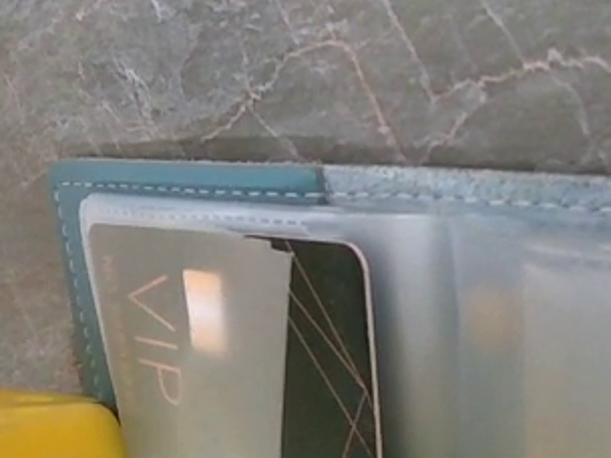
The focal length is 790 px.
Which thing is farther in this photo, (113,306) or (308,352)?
(113,306)

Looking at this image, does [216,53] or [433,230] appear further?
[216,53]

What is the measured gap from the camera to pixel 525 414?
7.9 centimetres

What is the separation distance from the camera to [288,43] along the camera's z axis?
0.095 metres

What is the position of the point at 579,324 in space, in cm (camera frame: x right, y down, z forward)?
(2.6, 0.9, 7.2)

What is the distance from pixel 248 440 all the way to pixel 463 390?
0.034 m

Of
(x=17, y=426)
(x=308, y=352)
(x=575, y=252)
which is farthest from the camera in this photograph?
(x=17, y=426)

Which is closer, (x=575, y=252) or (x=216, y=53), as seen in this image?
(x=575, y=252)

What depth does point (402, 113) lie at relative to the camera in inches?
3.42

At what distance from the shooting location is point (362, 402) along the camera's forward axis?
8.9 cm

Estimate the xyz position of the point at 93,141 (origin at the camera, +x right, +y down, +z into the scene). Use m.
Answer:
(-0.032, -0.013, 0.125)

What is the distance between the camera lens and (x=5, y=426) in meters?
0.114

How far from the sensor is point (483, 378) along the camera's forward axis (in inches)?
3.19

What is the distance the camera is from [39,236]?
0.142m

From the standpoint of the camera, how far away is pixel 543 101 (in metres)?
0.076

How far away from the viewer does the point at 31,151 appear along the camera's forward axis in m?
0.137

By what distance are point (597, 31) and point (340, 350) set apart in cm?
4.4

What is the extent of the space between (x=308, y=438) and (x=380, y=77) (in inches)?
1.75

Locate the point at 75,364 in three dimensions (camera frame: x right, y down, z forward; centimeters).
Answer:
(-4.1, 2.5, 14.5)

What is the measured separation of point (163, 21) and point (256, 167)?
2.4cm

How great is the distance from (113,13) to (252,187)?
3.4 centimetres

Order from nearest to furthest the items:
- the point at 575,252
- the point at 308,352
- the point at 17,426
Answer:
the point at 575,252 → the point at 308,352 → the point at 17,426
